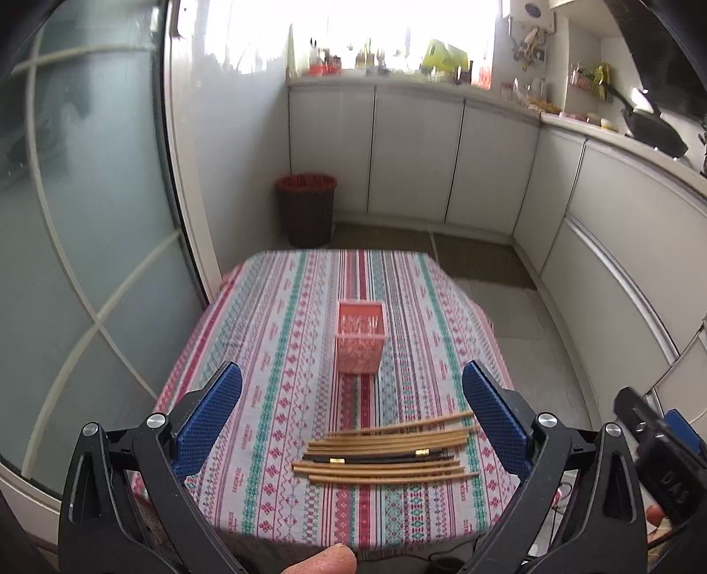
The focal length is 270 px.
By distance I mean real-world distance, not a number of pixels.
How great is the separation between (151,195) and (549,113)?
5.471 feet

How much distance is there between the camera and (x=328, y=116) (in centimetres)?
105.9

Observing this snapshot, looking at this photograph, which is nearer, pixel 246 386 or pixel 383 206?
pixel 246 386

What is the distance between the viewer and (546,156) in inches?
34.88

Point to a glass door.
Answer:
(88, 246)

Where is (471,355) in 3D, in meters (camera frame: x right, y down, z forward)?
(0.225, 0.126, 0.473)

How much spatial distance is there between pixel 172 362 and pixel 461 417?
0.537 metres

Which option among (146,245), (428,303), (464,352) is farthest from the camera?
(428,303)

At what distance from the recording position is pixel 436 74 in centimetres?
121.0

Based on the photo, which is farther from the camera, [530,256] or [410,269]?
[530,256]

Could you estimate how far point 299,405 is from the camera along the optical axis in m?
0.388

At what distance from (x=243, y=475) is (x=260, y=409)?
0.112 m

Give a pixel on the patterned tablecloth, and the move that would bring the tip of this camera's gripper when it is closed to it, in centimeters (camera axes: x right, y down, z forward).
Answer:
[283, 335], offset (-13.1, 5.4, 36.6)

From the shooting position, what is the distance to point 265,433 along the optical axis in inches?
13.51

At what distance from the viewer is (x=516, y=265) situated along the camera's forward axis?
47.34 inches

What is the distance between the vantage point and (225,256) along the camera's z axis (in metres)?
0.806

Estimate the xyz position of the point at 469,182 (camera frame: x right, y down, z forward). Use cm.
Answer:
(56.3, -51.6, 115.9)

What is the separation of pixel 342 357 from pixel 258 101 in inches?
36.71

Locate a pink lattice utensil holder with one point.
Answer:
[359, 337]

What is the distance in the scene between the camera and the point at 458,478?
0.293m
